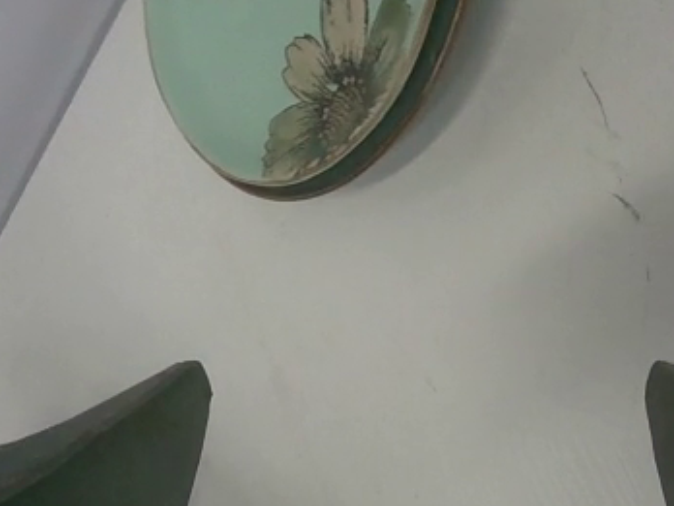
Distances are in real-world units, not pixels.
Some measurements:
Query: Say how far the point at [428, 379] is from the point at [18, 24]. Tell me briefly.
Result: Roughly 0.381 metres.
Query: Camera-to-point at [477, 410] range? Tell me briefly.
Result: 0.300 metres.
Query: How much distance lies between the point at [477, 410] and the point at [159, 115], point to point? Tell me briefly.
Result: It's about 0.279 metres.
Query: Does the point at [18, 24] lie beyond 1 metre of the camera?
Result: no
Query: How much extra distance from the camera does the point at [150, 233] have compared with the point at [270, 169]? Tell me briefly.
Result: Around 0.154 metres deeper.
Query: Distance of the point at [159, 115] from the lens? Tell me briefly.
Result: It's about 0.475 metres away.
